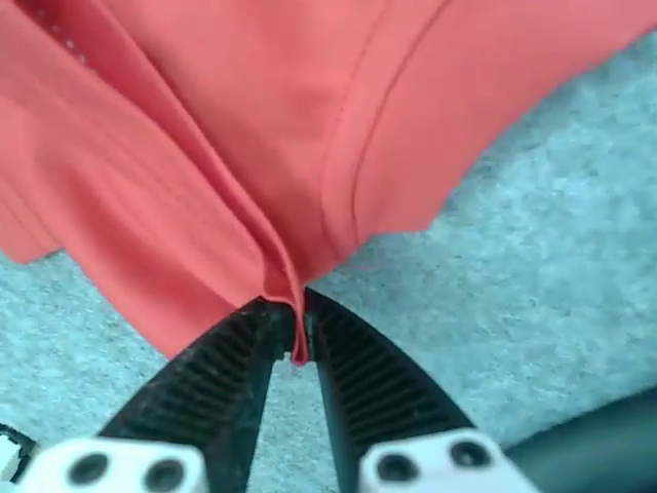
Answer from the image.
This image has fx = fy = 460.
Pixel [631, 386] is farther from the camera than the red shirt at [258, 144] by 1.0 inches.
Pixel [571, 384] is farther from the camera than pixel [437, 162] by 1.4 inches.
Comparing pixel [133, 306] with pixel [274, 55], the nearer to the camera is pixel [274, 55].
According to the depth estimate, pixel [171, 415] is 3.4 inches from the camera.
